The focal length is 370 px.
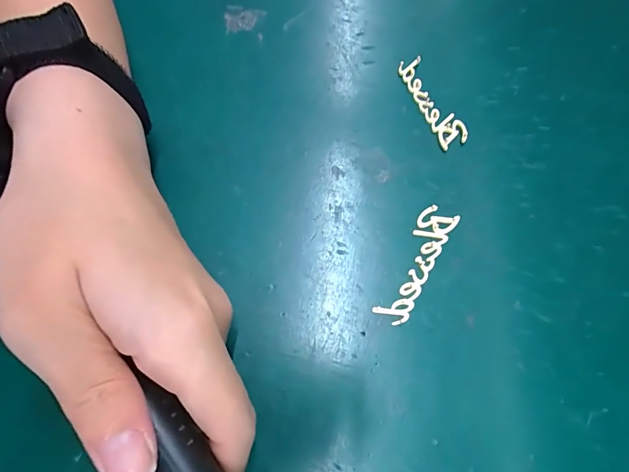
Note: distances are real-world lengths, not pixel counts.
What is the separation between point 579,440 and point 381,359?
0.286 feet

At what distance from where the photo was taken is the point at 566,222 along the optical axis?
194mm

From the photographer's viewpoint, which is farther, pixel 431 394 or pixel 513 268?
pixel 513 268

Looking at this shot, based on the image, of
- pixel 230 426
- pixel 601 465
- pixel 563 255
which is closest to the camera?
pixel 230 426

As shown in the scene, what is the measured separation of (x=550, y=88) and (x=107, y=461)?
281 millimetres

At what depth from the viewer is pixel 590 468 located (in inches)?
5.89

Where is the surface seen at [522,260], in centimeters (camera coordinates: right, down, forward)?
(10.4, 1.2, 18.3)

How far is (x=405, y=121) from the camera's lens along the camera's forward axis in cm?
21.4

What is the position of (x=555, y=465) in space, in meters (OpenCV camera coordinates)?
(0.099, 0.094, 0.150)

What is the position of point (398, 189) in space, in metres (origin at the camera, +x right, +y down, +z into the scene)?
(0.045, -0.025, 0.197)

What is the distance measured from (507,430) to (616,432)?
46mm

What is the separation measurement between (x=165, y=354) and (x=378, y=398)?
3.77 inches

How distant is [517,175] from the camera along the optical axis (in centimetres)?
20.2

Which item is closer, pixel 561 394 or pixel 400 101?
pixel 561 394

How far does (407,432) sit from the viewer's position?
15.3cm

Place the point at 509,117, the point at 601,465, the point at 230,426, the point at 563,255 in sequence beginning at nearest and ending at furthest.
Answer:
1. the point at 230,426
2. the point at 601,465
3. the point at 563,255
4. the point at 509,117

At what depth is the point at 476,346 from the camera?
167 mm

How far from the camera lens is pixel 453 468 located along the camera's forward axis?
0.489 feet

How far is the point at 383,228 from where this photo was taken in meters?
0.188

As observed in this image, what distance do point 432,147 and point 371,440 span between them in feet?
0.501

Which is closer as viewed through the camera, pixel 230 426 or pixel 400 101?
pixel 230 426

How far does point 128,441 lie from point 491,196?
19.3 centimetres

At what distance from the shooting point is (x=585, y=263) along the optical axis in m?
0.184
